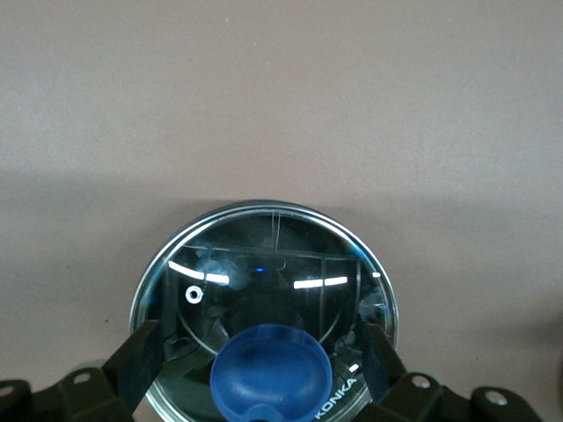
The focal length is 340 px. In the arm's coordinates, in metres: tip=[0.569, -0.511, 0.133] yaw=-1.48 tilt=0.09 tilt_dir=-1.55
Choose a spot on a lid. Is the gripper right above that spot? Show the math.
Lid: at (255, 263)
Going straight down, the gripper lands at: (262, 338)
Gap right in the picture ≈ -0.002 m
Gap up in the picture ≈ 0.024 m
Picture right, in the arm's axes = (cos(yaw), sin(yaw)) = (cos(-1.48), sin(-1.48)) = (0.091, -0.996)
Picture up, in the arm's axes = (-sin(yaw), cos(yaw)) = (0.996, 0.091)
Move = gap right · picture right + gap up · picture up = -0.002 · (0.091, -0.996) + 0.024 · (0.996, 0.091) = (0.024, 0.004) m
Target = tip + move = (0.569, -0.511) + (0.024, 0.004) = (0.593, -0.507) m
Distance to move = √(0.024² + 0.004²) = 0.024 m
Lined up (within 0.02 m)? 0.024 ≥ 0.02, so no
